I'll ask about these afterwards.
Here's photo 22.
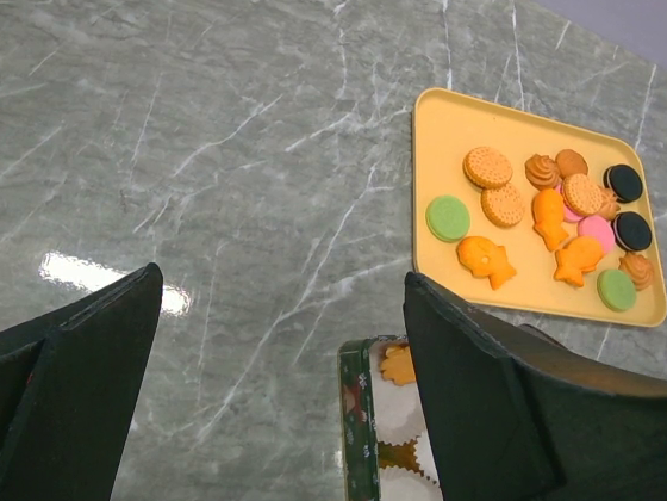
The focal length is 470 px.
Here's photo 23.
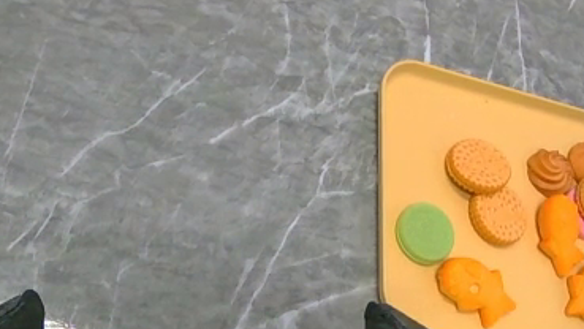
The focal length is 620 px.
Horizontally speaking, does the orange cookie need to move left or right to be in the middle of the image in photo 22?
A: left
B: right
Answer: A
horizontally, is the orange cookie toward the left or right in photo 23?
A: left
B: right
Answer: B
